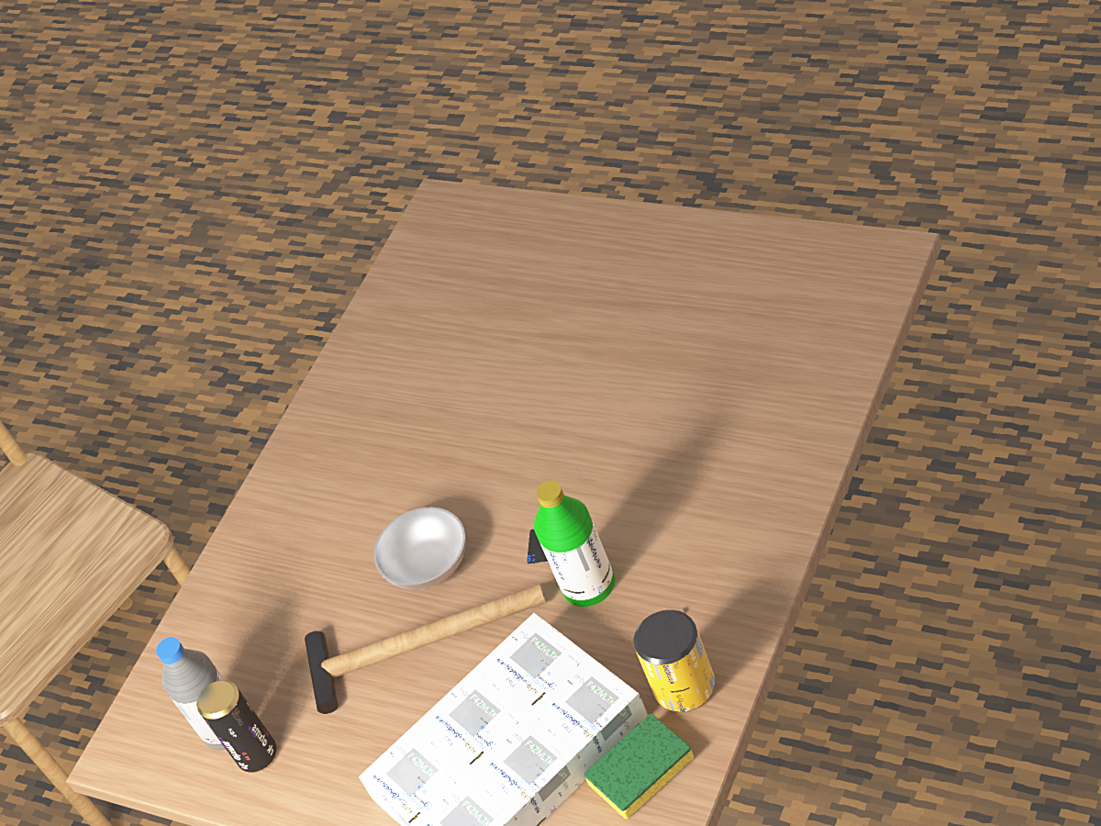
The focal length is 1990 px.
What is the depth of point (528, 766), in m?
2.257
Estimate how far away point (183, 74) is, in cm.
498.9
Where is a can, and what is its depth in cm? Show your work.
Pixel: (237, 726)
Opposite edges: (219, 739), (255, 713)
Size in the image = √((255 − 219)² + (739 − 713)²) = 44 px
Real size ≈ 5.2 cm
Distance = focal length × real size / size in the image = 1990 × 5.2 / 44 = 235.2 cm
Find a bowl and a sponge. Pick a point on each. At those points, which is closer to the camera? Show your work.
Bowl: at (420, 548), depth ≈ 257.4 cm
Sponge: at (639, 765), depth ≈ 225.6 cm
Compare the depths: 225.6 < 257.4
Closer: sponge
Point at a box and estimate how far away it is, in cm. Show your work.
Pixel: (507, 737)
Opposite edges: (452, 689), (560, 804)
Size in the image = √((560 − 452)² + (804 − 689)²) = 158 px
Real size ≈ 19.3 cm
Distance = focal length × real size / size in the image = 1990 × 19.3 / 158 = 243.1 cm
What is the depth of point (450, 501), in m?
2.617
